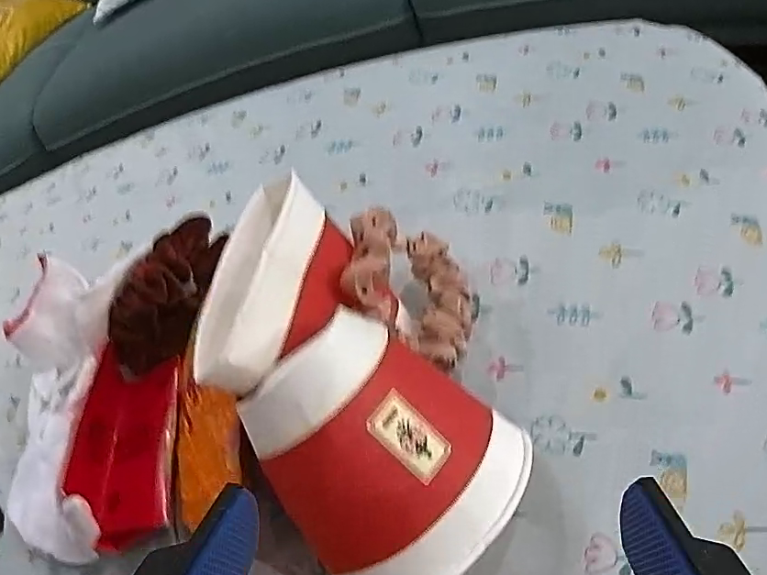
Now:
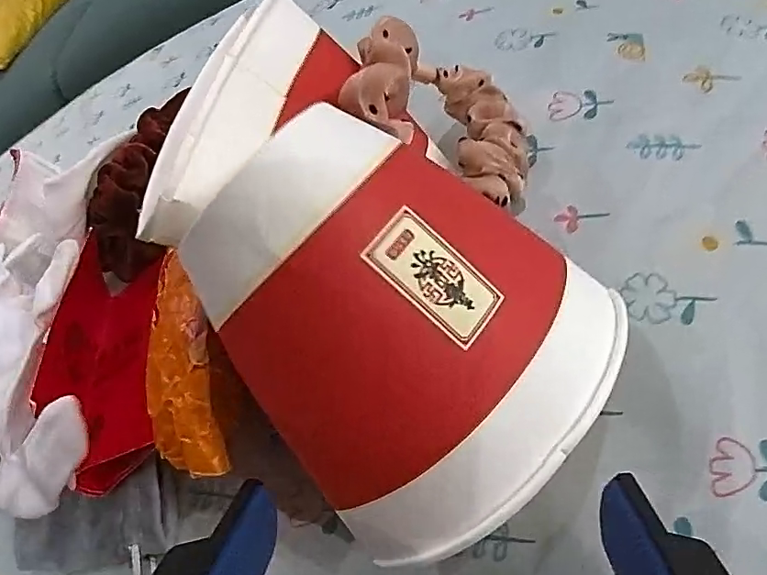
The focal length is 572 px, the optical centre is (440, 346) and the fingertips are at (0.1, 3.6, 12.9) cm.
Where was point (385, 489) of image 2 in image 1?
[366, 566]
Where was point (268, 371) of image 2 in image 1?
[298, 496]
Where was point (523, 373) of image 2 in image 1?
[460, 497]
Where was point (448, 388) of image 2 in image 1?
[412, 508]
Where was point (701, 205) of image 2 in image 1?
[597, 365]
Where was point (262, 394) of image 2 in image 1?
[293, 510]
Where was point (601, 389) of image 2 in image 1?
[510, 504]
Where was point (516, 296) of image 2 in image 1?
[459, 446]
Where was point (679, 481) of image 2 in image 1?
[563, 562]
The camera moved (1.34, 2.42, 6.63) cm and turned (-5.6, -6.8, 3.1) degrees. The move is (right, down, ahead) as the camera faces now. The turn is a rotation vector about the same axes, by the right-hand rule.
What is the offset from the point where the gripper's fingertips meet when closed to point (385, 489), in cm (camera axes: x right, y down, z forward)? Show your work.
In image 1: (366, 566)
Lens distortion: small
With the camera's turn undone = (366, 566) rotated by (5.6, 6.8, -3.1) degrees = (446, 504)
Disparity in x = 446 - 385 = 61 px
Pixels from centre = 446 - 440 = 6 px
Depth = (focal length * move right - pixels from centre * move ahead) / disparity = (572 * 1.34 - 6 * 6.63) / 61 = (766.48 - 39.78) / 61 = 726.7 / 61 = 11.9 cm
Right of the camera = (x - centre x) * depth / focal length = (385 - 440) * 11.9 / 572 = -1.1 cm
Down from the camera = (y - centre y) * depth / focal length = (489 - 346) * 11.9 / 572 = 3.0 cm
Offset = (right, down, depth) - fingertips = (-1.1, 3.0, 11.9) - (0.1, 3.6, 12.9) = (-1.2, -0.6, -1.0) cm
Between the fingers? yes
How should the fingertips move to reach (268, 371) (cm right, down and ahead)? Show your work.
In image 1: (298, 496)
Lens distortion: small
With the camera's turn undone = (298, 496) rotated by (5.6, 6.8, -3.1) degrees = (377, 440)
Disparity in x = 377 - 268 = 109 px
Pixels from centre = 377 - 440 = -63 px
Depth = (focal length * move right - pixels from centre * move ahead) / disparity = (572 * 1.34 - (-63) * 6.63) / 109 = (766.48 - (-417.69)) / 109 = 1184.17 / 109 = 10.9 cm
Right of the camera ~ -3.4 cm
Down from the camera ~ 0.5 cm
Offset = (right, down, depth) - fingertips = (-3.4, 0.5, 10.9) - (0.1, 3.6, 12.9) = (-3.5, -3.1, -2.0) cm
Between the fingers? no
